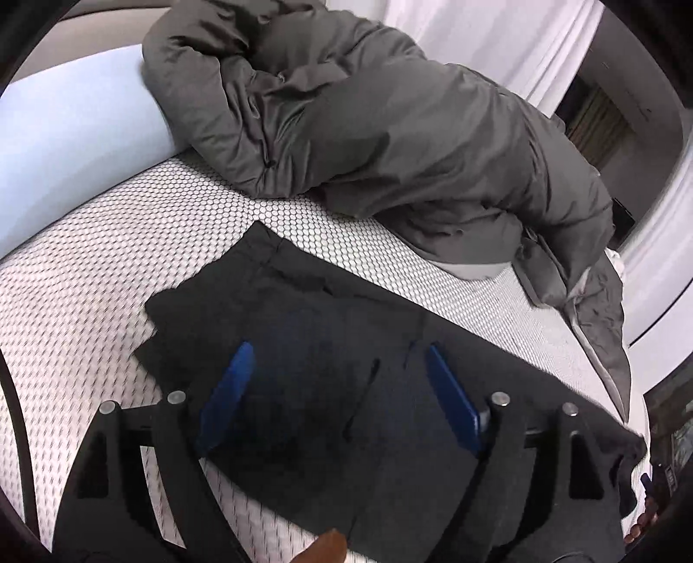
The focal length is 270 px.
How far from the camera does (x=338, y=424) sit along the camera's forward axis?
0.18 meters

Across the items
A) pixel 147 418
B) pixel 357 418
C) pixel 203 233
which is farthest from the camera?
pixel 203 233

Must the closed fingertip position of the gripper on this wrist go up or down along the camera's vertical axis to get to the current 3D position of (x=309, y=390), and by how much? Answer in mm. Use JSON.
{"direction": "down", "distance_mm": 50}

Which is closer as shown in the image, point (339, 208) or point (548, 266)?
point (339, 208)

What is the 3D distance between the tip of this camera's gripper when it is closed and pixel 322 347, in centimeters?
8.9

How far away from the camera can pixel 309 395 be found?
0.18 m

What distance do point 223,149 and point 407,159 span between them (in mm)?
219

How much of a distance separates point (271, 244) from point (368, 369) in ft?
0.53

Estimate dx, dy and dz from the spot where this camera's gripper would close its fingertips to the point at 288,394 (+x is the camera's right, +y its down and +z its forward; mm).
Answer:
(-37, 51, 48)

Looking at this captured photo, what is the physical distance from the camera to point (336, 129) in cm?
25.8

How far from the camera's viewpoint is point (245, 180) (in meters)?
0.31

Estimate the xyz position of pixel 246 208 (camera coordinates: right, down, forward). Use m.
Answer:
(-0.117, -0.085, 0.312)

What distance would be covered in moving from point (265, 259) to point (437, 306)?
22.9 centimetres

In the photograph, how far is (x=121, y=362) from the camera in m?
0.14

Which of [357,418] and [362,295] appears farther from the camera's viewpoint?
[362,295]

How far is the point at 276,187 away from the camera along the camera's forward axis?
31.6cm

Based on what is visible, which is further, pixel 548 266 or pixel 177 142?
pixel 548 266

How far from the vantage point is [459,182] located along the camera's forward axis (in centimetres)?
29.9

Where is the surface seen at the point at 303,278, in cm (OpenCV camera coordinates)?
(-3.6, 0.2, 26.6)

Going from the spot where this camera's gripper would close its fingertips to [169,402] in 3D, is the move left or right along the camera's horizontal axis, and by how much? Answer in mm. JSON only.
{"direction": "left", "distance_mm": 55}

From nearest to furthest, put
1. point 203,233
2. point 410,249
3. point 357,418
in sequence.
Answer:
1. point 357,418
2. point 203,233
3. point 410,249

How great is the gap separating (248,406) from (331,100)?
0.30m

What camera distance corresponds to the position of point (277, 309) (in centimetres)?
22.6

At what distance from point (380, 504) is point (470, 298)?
33.4 centimetres

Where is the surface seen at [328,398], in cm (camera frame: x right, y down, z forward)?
(-0.8, 9.2, 18.8)

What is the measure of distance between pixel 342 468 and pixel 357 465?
0.01 meters

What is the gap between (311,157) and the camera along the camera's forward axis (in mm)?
289
